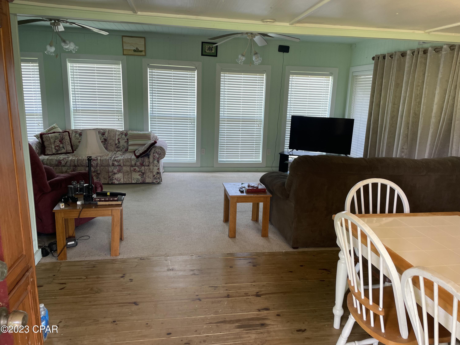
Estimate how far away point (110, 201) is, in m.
3.137
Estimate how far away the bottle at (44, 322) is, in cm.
205.4
